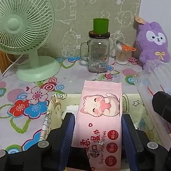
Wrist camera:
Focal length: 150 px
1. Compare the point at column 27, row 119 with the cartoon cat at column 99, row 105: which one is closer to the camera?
The cartoon cat at column 99, row 105.
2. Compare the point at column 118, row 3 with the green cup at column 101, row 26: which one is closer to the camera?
The green cup at column 101, row 26.
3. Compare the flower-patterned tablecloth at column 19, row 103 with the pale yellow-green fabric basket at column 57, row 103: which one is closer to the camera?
The pale yellow-green fabric basket.
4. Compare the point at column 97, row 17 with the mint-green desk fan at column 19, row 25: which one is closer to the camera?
The mint-green desk fan at column 19, row 25.
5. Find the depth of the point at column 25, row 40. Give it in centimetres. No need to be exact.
36 cm.
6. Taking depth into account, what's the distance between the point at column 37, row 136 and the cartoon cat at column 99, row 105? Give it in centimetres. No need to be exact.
24 cm.
